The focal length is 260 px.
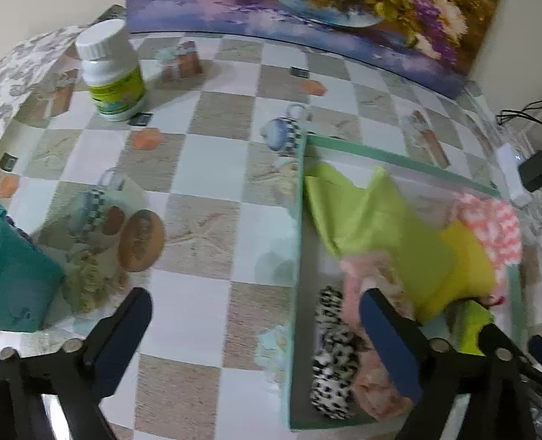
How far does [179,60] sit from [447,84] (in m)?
0.447

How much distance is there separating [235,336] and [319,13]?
1.357 feet

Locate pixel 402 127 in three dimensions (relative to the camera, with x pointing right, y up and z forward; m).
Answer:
(0.170, 0.117, 0.293)

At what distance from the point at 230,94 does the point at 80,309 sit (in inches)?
10.28

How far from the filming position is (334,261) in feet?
0.686

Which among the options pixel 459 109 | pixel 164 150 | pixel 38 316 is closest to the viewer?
pixel 38 316

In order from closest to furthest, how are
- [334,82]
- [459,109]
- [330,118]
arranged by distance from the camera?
[330,118] < [334,82] < [459,109]

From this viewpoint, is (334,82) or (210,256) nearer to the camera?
(210,256)

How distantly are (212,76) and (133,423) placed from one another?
0.359 m

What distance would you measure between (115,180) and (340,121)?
0.242 metres

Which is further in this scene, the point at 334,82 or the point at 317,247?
the point at 334,82

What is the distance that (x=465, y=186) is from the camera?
10.03 inches

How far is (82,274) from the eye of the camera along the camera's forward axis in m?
0.171

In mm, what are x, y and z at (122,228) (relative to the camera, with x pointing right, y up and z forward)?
(-122, -7, 192)

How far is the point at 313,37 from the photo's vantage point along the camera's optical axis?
0.325m

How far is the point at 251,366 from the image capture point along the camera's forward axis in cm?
17.1

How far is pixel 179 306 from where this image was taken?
17.9cm

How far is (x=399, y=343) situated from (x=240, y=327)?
0.431 ft

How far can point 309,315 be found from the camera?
0.620ft

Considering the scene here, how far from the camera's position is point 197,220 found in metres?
0.207

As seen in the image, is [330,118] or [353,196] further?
[330,118]

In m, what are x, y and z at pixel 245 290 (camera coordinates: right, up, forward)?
(-0.019, -0.053, 0.192)

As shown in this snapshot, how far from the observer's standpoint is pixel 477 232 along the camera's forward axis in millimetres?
191
